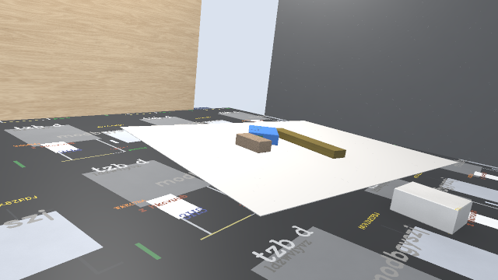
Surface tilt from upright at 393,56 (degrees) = 0
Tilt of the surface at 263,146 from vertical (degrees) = 1
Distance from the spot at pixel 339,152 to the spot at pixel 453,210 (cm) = 26.6
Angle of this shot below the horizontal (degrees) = 13
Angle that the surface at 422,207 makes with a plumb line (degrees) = 0
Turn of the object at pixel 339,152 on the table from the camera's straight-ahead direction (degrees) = 36
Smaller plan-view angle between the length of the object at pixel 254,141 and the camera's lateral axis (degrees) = 48
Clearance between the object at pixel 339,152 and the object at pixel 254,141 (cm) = 9.2
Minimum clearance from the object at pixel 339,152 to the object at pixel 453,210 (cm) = 18.1
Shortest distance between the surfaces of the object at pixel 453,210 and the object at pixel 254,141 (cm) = 24.1
